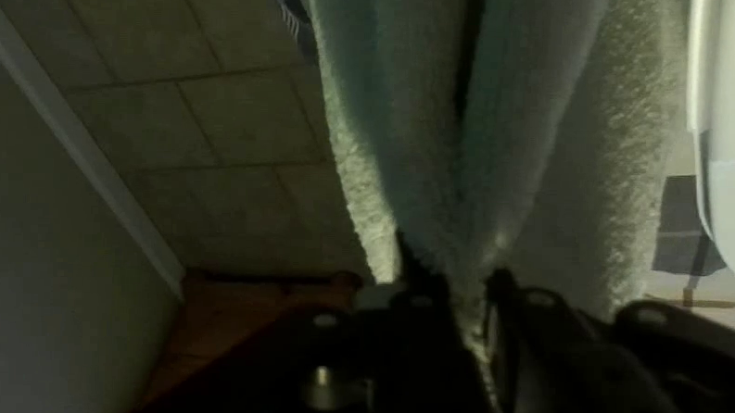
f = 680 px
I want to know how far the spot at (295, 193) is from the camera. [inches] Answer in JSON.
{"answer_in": 79.1}
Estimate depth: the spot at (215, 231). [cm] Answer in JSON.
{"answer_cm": 225.8}
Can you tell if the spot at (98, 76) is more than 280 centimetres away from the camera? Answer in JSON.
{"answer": false}
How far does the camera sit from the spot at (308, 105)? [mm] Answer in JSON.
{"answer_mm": 1721}
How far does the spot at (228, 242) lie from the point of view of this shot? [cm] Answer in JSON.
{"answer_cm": 229.0}
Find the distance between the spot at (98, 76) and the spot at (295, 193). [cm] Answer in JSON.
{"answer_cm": 63.9}
